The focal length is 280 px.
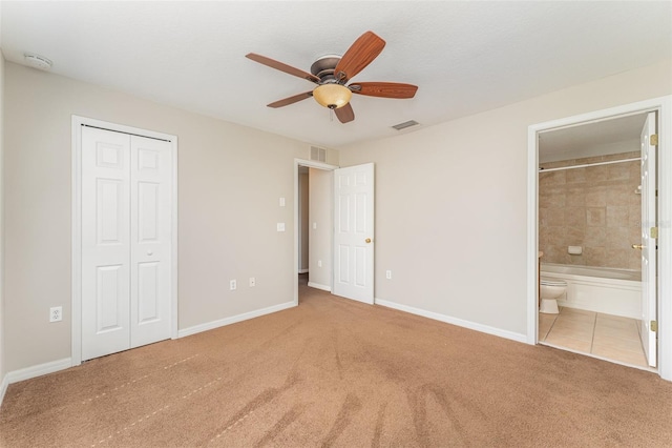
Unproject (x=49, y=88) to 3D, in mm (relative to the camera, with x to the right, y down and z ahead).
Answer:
(-2328, -1098, 2275)

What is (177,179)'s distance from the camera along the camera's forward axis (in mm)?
2963

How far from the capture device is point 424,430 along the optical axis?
1.61m

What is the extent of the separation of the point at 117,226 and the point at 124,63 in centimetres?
140

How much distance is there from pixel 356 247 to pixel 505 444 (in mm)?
3040

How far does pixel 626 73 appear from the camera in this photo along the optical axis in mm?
2293

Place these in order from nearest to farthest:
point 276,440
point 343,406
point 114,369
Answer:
point 276,440 < point 343,406 < point 114,369

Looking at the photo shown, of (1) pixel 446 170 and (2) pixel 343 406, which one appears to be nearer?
(2) pixel 343 406

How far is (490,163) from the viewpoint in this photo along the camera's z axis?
306 centimetres

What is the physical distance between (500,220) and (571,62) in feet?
4.83

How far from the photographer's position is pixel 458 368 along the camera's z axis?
232 cm

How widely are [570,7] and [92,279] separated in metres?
3.99

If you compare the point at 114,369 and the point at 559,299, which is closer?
the point at 114,369

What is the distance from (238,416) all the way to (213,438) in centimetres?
19

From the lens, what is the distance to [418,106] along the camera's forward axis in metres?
2.92

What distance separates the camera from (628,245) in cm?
428

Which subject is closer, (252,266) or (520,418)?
(520,418)

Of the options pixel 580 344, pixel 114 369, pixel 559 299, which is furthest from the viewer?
pixel 559 299

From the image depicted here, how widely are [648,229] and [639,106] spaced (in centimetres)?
100

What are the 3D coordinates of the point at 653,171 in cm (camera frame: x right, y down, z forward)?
(255, -42, 225)

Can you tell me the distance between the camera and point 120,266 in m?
2.63

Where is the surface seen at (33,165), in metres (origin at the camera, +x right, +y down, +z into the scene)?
(-2.39, -0.46, 2.21)

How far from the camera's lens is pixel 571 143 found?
409cm
